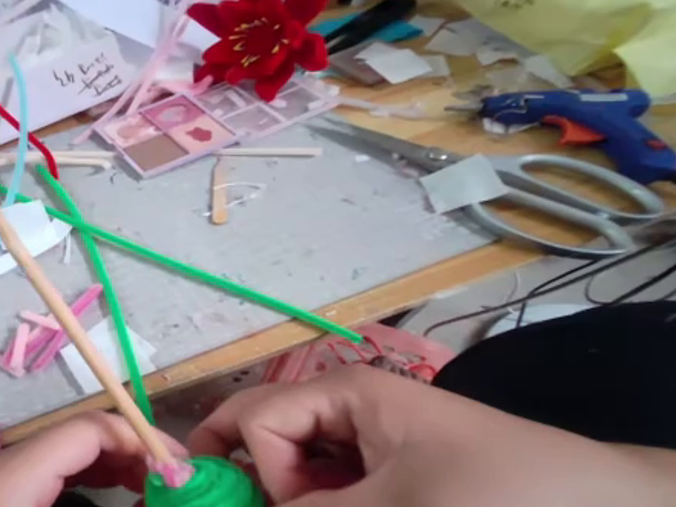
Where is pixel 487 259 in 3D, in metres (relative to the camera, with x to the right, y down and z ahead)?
(0.085, 0.006, 0.358)

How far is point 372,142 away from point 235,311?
218 millimetres

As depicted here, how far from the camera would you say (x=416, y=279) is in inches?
13.18

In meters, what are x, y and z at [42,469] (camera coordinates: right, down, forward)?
(-0.083, 0.086, 0.119)

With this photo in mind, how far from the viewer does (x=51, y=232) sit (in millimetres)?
297

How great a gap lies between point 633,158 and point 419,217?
14.7 centimetres

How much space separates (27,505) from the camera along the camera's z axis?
111 millimetres

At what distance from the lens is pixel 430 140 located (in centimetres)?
43.0

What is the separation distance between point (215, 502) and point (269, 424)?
0.112 feet

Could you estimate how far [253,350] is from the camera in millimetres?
278

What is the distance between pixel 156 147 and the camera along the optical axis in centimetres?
37.1

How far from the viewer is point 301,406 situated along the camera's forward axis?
15.4cm

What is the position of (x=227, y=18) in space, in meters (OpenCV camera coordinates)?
(-0.090, -0.257, 0.404)

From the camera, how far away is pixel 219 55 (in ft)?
1.395

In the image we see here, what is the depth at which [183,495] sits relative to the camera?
0.134 meters

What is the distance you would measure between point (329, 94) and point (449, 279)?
241 millimetres
